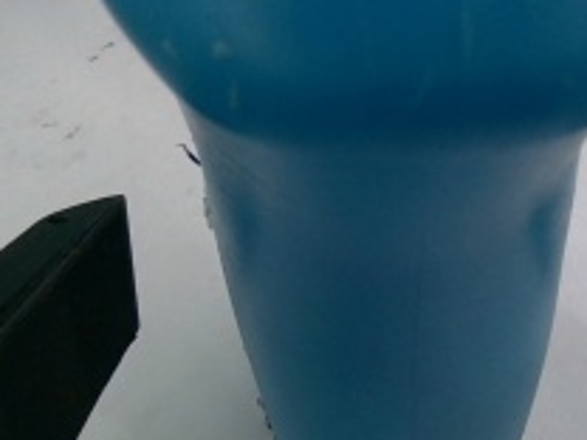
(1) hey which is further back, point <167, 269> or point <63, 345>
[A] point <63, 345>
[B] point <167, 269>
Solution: [B] point <167, 269>
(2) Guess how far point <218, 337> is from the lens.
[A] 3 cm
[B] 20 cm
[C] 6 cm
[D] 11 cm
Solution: [B] 20 cm
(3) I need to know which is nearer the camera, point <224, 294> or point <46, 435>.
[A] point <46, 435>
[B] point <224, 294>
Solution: [A] point <46, 435>
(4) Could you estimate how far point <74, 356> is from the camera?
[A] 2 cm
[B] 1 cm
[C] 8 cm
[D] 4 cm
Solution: [C] 8 cm
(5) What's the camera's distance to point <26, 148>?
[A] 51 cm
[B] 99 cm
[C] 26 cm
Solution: [C] 26 cm
